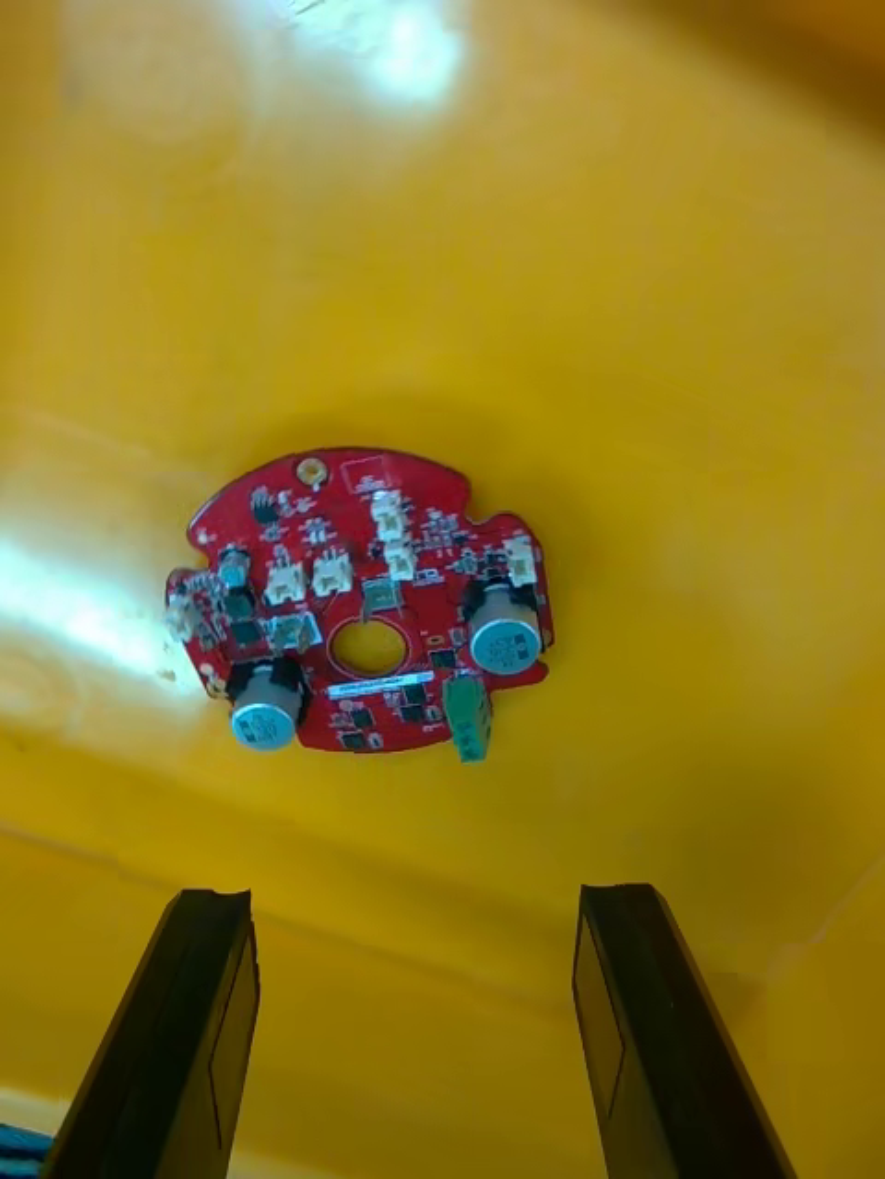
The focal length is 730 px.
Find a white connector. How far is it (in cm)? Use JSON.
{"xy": [520, 562], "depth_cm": 16.3}
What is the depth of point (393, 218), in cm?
14.8
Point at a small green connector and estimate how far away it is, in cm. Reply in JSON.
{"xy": [469, 710], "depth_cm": 18.1}
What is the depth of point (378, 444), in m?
0.167
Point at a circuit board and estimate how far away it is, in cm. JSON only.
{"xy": [284, 559], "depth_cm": 16.7}
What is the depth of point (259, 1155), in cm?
18.9
